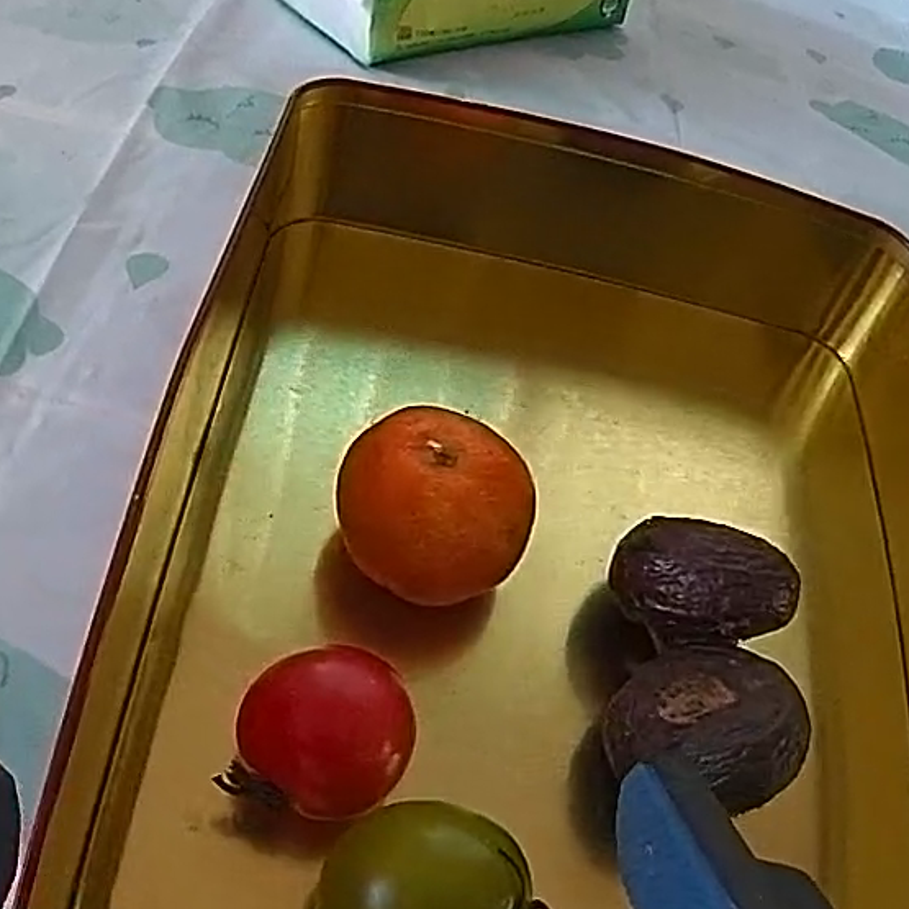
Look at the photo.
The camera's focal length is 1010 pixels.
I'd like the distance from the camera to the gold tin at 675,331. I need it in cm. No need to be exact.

27 centimeters

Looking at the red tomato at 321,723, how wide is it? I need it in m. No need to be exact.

0.03 meters

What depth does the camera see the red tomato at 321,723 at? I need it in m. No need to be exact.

0.17 meters

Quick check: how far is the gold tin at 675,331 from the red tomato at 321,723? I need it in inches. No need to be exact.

7 inches

